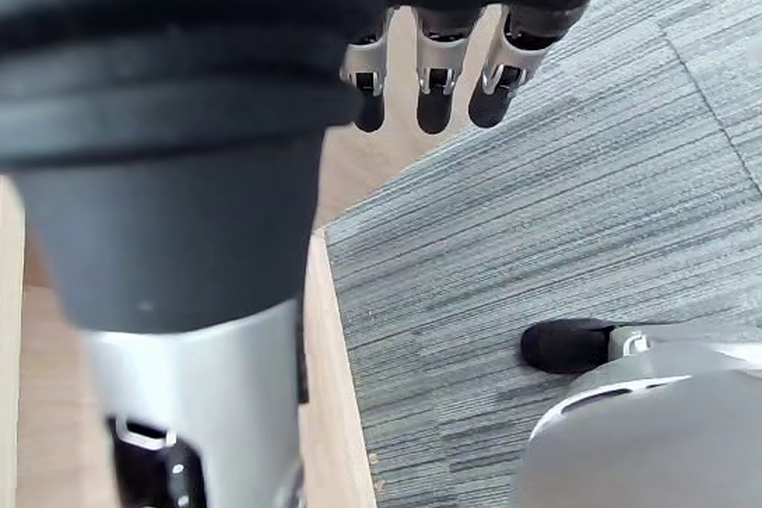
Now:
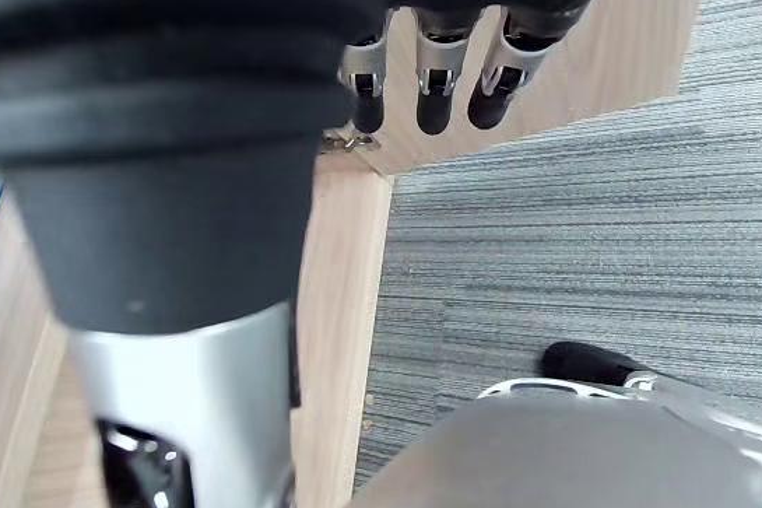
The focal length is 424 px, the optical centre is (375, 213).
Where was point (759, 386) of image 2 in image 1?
[713, 302]
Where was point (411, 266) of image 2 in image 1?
[369, 309]
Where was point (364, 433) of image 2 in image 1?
[379, 495]
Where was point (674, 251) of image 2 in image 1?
[593, 208]
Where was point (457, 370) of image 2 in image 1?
[449, 393]
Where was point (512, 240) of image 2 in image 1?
[453, 249]
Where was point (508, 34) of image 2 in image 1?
on the gripper
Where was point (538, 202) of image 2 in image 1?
[463, 206]
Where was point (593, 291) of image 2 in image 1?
[540, 270]
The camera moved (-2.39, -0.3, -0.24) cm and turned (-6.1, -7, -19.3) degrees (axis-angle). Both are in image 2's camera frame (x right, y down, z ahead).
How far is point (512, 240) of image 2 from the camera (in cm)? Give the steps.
In image 1: (453, 249)
Lens distortion: small
With the camera's turn undone = (453, 249) rotated by (6.1, 7, 19.3) degrees = (497, 238)
Shift in x = 497 - 512 = -15 px
Pixels from centre = 497 - 375 = 122 px
Depth = (focal length * move right - pixels from centre * move ahead) / shift = (424 * (-2.39) - 122 * (-0.24)) / (-15) = (-1013.36 - (-29.28)) / (-15) = -984.08 / (-15) = 65.6 cm
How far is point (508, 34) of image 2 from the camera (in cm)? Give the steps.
In image 1: it moves with the camera, so can't triangulate
Depth by eye ≈ 12.4 cm
